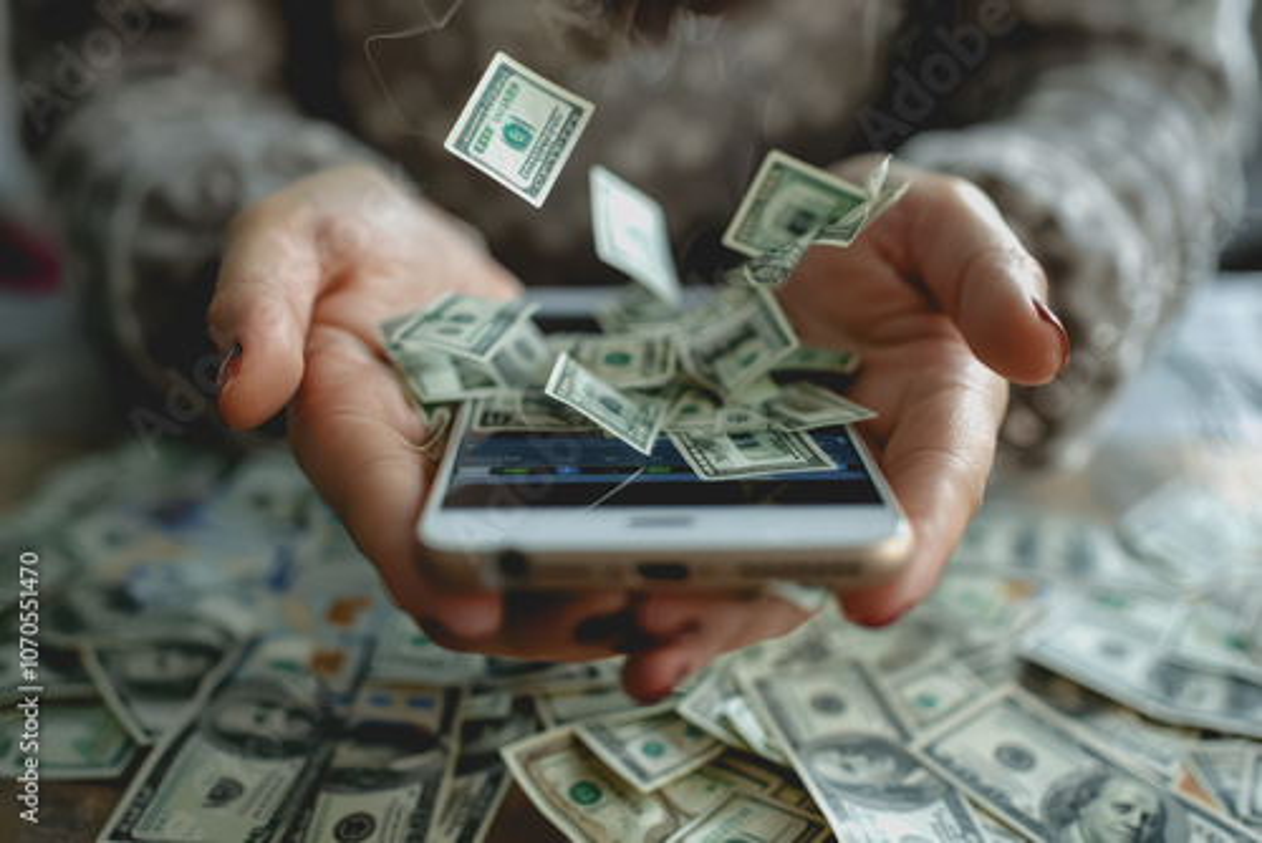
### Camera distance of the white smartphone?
Approximately 7.3 inches.

